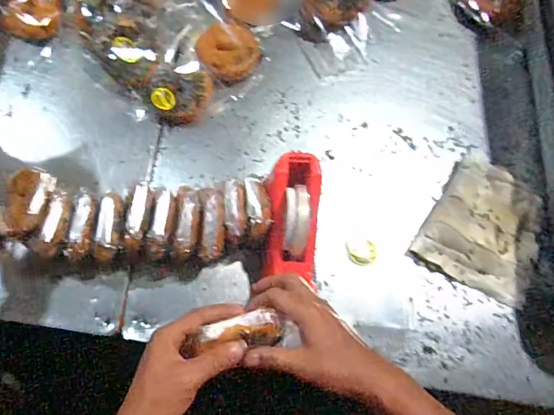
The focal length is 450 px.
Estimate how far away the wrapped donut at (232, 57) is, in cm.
72.0
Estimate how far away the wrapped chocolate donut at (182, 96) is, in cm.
71.5
